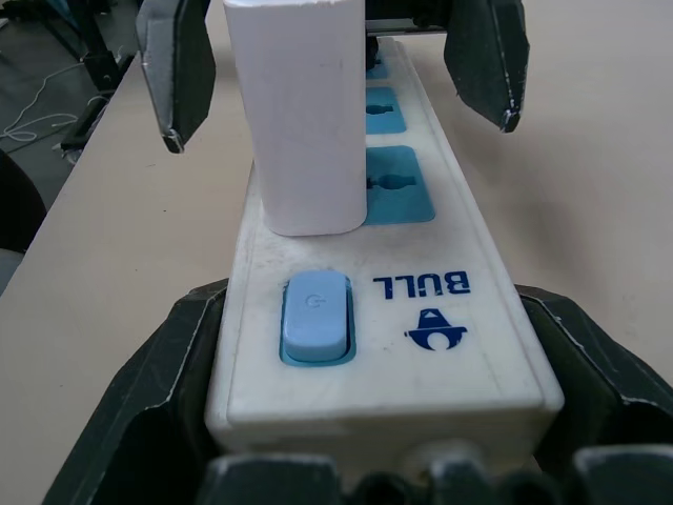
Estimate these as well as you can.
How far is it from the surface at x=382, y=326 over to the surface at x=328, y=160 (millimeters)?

Roughly 34 mm in a straight line.

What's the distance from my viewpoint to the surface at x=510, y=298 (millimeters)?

About 76 mm.

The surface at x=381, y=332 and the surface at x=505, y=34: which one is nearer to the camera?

The surface at x=381, y=332, I think.

